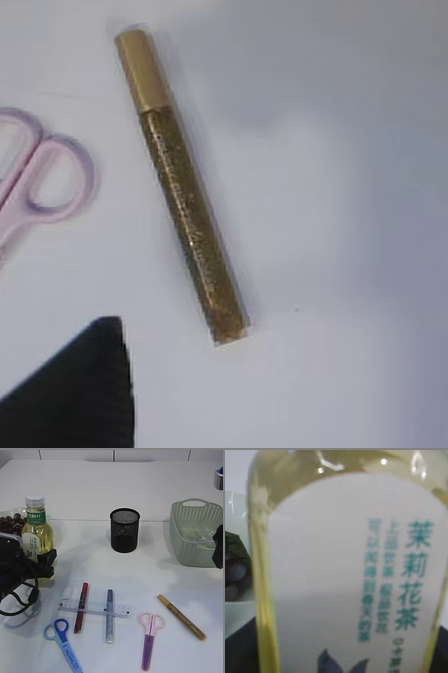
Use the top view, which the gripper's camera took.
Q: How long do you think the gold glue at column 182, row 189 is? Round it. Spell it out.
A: five inches
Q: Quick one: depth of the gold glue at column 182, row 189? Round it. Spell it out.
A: eleven inches
